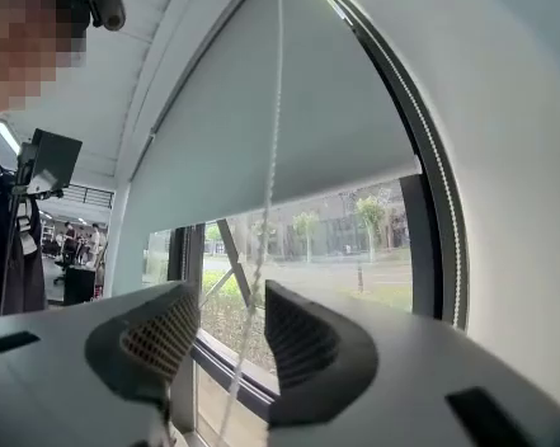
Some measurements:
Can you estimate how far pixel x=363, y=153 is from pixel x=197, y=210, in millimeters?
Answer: Measured point to point, pixel x=197, y=210 and pixel x=363, y=153 are 577 mm apart.
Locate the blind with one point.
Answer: x=333, y=108
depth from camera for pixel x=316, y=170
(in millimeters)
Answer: Measured from the camera, pixel x=316, y=170 is 355 mm away.
